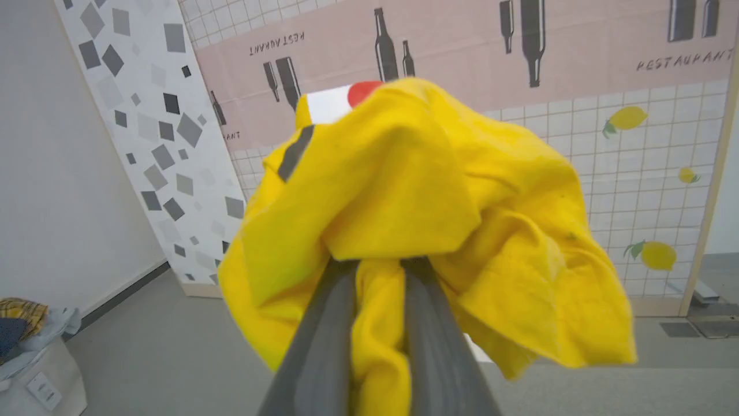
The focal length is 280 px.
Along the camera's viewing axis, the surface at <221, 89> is 84 centimeters out.
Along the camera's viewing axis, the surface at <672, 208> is 64 centimeters out.
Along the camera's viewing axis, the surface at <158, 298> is 135 centimeters out.
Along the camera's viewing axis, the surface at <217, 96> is 85 centimeters out.
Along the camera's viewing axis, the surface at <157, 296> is 137 centimeters out.
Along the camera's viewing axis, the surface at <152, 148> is 100 centimeters out.
